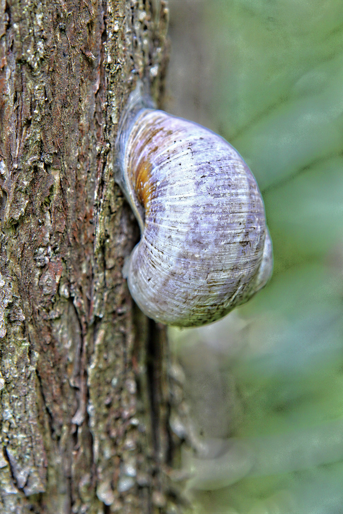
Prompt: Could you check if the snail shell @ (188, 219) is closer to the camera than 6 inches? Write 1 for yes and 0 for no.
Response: 1

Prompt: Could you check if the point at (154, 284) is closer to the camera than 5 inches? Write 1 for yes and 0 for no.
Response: 1

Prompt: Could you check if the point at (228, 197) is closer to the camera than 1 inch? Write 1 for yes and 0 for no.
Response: 0

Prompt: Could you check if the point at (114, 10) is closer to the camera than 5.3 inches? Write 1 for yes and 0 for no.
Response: 1

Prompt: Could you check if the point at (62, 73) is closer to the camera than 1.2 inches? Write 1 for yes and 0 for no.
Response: 0

